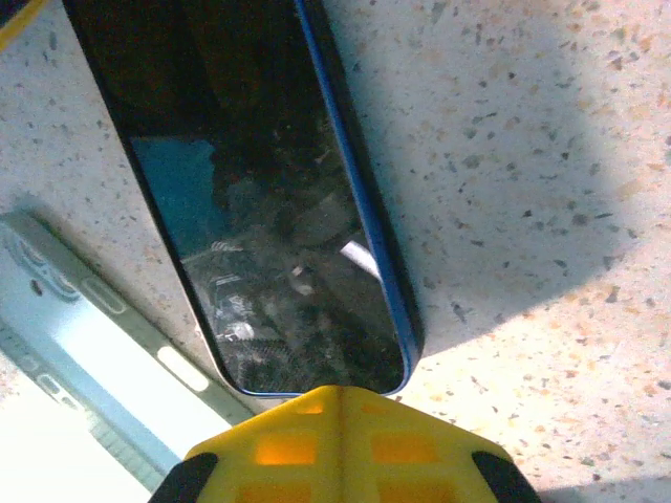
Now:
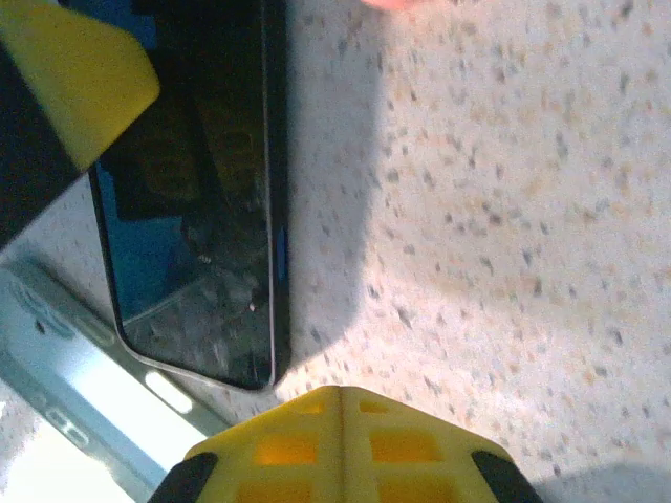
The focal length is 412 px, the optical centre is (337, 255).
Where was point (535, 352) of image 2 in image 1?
[596, 359]
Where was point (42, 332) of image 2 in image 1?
[39, 293]
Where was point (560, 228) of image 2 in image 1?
[650, 235]
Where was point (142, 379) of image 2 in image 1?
[154, 354]
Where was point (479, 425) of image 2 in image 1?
[522, 427]
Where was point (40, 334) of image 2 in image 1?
[36, 296]
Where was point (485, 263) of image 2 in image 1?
[560, 264]
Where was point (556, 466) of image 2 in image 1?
[596, 472]
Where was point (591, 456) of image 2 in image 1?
[634, 464]
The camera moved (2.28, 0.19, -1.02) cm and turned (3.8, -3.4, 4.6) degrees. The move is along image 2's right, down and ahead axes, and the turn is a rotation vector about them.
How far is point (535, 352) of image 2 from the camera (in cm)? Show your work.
In image 1: (596, 359)
Lens distortion: small
Without the rotation = (596, 359) rotated by (-3.8, 3.4, -4.6) degrees = (646, 370)
Parallax in x = 646 - 535 = 111 px
Pixels from centre = 646 - 337 = 309 px
Depth = (focal length × move right - pixels from centre × move ahead) / parallax = (412 × 2.28 - 309 × (-1.02)) / 111 = (939.36 - (-315.18)) / 111 = 1254.54 / 111 = 11.3 cm
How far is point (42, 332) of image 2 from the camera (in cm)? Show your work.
In image 1: (39, 293)
Lens distortion: small
Without the rotation = (39, 293) rotated by (-3.8, 3.4, -4.6) degrees = (77, 341)
Parallax in x = 77 - 42 = 35 px
Pixels from centre = 77 - 337 = -260 px
Depth = (focal length × move right - pixels from centre × move ahead) / parallax = (412 × 2.28 - (-260) × (-1.02)) / 35 = (939.36 - 265.2) / 35 = 674.16 / 35 = 19.3 cm
